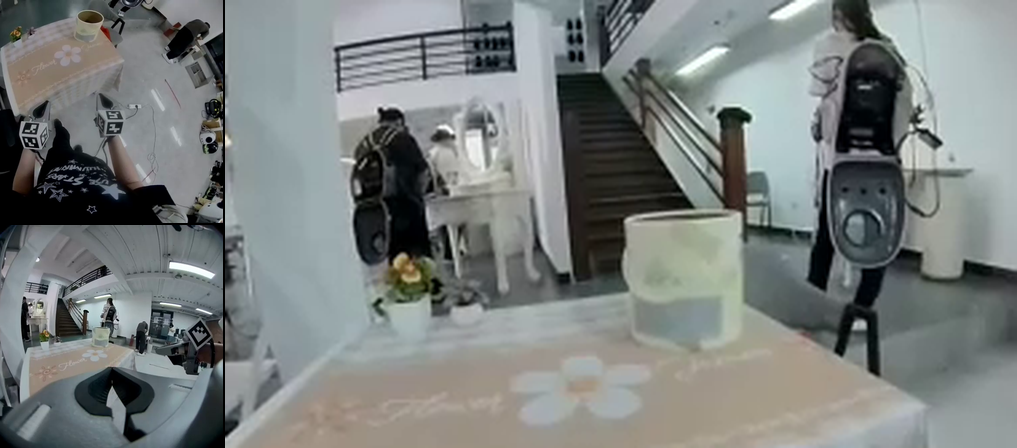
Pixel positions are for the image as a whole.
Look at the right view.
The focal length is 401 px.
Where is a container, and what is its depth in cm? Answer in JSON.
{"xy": [683, 274], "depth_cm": 52.9}
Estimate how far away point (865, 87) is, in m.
1.386
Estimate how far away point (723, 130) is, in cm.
310.0
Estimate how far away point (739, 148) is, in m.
3.119
